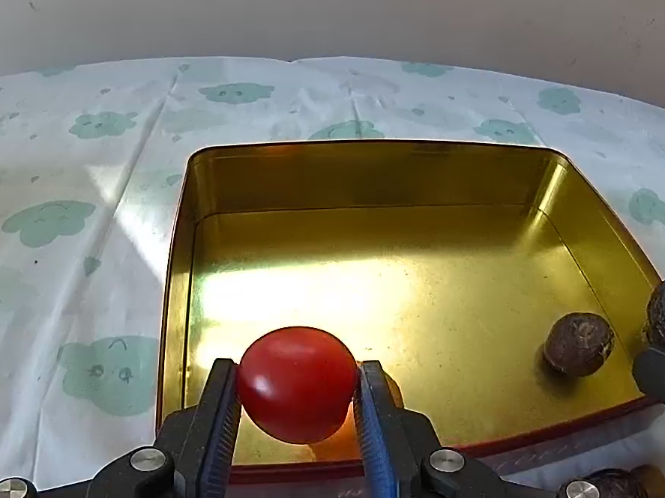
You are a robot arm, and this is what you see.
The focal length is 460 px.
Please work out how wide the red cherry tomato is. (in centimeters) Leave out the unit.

2.9

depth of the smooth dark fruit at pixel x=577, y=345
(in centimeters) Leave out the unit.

19.3

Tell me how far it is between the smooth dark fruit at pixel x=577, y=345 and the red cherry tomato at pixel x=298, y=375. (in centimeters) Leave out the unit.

16.3

